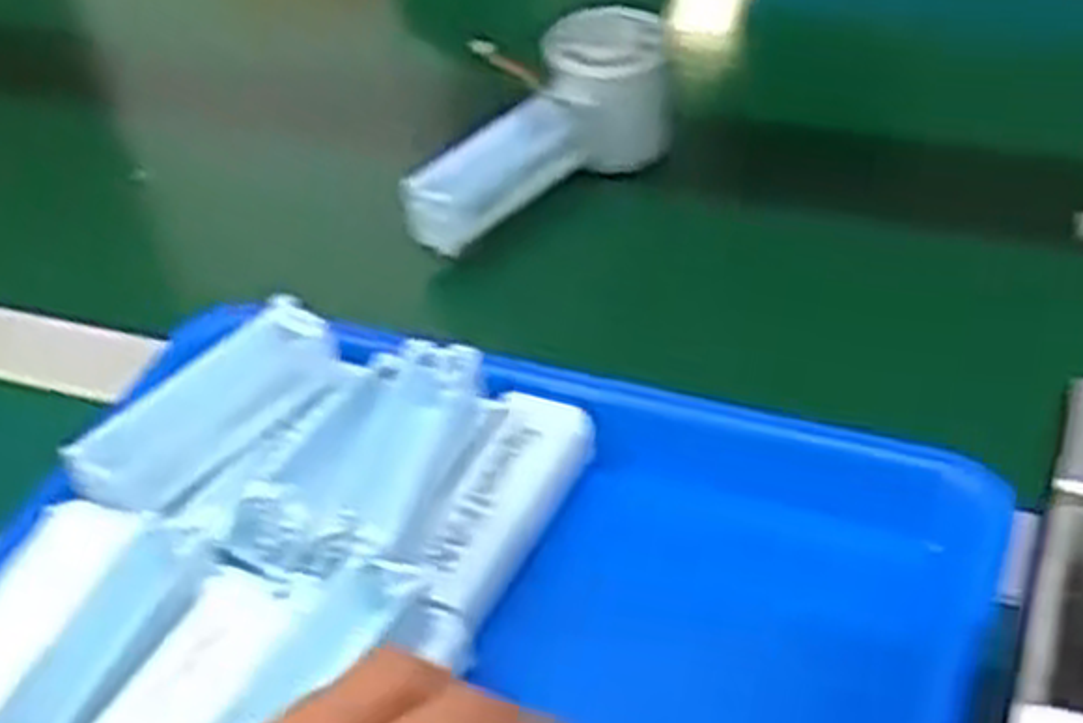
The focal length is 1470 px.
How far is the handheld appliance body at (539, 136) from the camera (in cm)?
67.8
